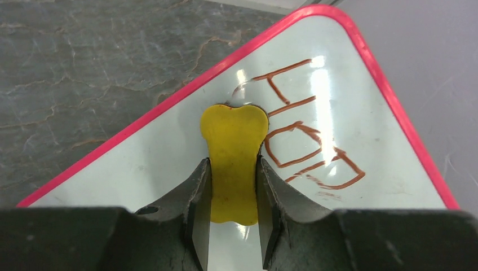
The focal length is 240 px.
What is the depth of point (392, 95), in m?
0.141
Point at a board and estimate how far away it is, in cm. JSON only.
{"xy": [344, 149], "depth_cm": 14.7}
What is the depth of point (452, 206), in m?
0.146
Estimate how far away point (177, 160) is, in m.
0.155
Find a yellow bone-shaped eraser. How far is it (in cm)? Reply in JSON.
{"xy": [234, 127], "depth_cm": 13.7}
